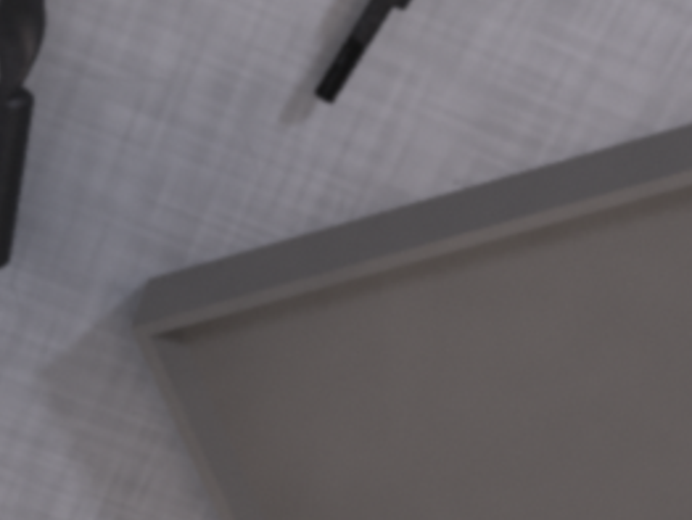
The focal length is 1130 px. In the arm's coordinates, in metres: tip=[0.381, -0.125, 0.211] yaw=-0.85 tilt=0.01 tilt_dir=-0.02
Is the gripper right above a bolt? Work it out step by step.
Bolt: at (365, 30)
Where the gripper would land: (374, 50)
Error right in the picture ≈ -0.002 m
Error up in the picture ≈ 0.007 m
Picture right, in the arm's axes = (cos(yaw), sin(yaw)) = (cos(-0.85), sin(-0.85)) = (0.660, -0.751)
Picture up, in the arm's axes = (-sin(yaw), cos(yaw)) = (0.751, 0.660)
Move = error right × picture right + error up × picture up = -0.002 × (0.660, -0.751) + 0.007 × (0.751, 0.660) = (0.004, 0.006) m
Goal = tip + move = (0.381, -0.125) + (0.004, 0.006) = (0.385, -0.119) m
Distance to move = √(0.004² + 0.006²) = 0.007 m
Lined up (within 0.02 m)? 0.007 < 0.02, so yes
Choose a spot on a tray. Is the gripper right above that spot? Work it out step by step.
Tray: at (640, 376)
Where the gripper would land: (374, 50)
Error right in the picture ≈ 0.063 m
Error up in the picture ≈ -0.077 m
Picture right, in the arm's axes = (cos(yaw), sin(yaw)) = (cos(-0.85), sin(-0.85)) = (0.660, -0.751)
Picture up, in the arm's axes = (-sin(yaw), cos(yaw)) = (0.751, 0.660)
Move = error right × picture right + error up × picture up = 0.063 × (0.660, -0.751) + (-0.077) × (0.751, 0.660) = (-0.016, -0.098) m
Goal = tip + move = (0.381, -0.125) + (-0.016, -0.098) = (0.365, -0.223) m
Distance to move = √((-0.016)² + (-0.098)²) = 0.099 m
Lined up (within 0.02 m)? 0.099 ≥ 0.02, so no
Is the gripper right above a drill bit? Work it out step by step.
Drill bit: at (14, 64)
Where the gripper would land: (374, 50)
Error right in the picture ≈ -0.073 m
Error up in the picture ≈ -0.001 m
Picture right, in the arm's axes = (cos(yaw), sin(yaw)) = (cos(-0.85), sin(-0.85)) = (0.660, -0.751)
Picture up, in the arm's axes = (-sin(yaw), cos(yaw)) = (0.751, 0.660)
Move = error right × picture right + error up × picture up = -0.073 × (0.660, -0.751) + (-0.001) × (0.751, 0.660) = (-0.049, 0.054) m
Goal = tip + move = (0.381, -0.125) + (-0.049, 0.054) = (0.332, -0.071) m
Distance to move = √((-0.049)² + 0.054²) = 0.073 m
Lined up (within 0.02 m)? 0.073 ≥ 0.02, so no
